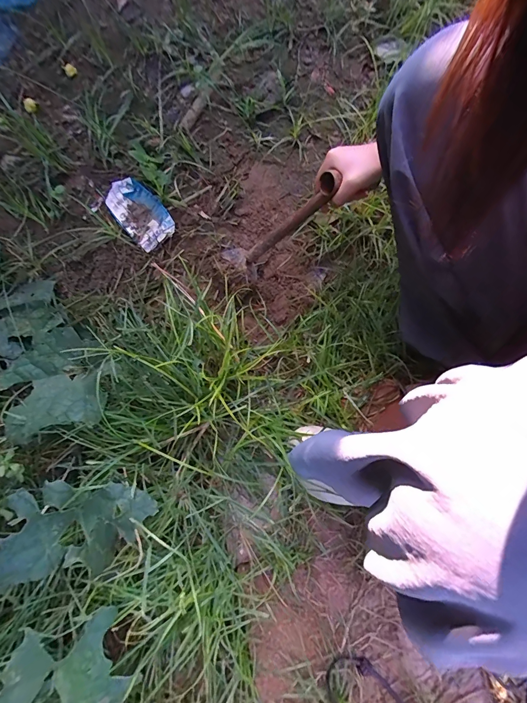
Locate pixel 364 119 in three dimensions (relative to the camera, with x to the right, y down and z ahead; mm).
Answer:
(196, -451, 696)

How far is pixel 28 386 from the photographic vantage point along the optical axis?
21.50 inches

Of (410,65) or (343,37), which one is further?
(343,37)

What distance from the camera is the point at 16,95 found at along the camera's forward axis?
838 millimetres

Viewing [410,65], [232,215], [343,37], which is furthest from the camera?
[343,37]

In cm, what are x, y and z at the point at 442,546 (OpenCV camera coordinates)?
(6.6, 7.2, 13.3)

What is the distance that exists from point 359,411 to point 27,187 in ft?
2.483

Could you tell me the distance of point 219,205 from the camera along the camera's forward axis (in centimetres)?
67.4

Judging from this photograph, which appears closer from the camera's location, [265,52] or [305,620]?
[305,620]

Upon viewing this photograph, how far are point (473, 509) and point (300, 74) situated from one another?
0.902m

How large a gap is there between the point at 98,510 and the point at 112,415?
119mm

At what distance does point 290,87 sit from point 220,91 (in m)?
0.142

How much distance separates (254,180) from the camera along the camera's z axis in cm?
70.1

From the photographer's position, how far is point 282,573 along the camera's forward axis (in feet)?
1.656

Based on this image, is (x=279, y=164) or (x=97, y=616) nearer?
(x=97, y=616)

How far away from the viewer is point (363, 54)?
761mm

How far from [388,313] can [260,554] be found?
0.410 meters

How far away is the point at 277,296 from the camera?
64.1 centimetres

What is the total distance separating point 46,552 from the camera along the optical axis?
439 millimetres

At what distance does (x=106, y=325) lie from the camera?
0.624m

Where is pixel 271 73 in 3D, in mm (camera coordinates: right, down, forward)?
(17, -560, 724)

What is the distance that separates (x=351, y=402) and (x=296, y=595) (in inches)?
11.23

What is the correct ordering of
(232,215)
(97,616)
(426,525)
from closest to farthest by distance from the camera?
(426,525), (97,616), (232,215)
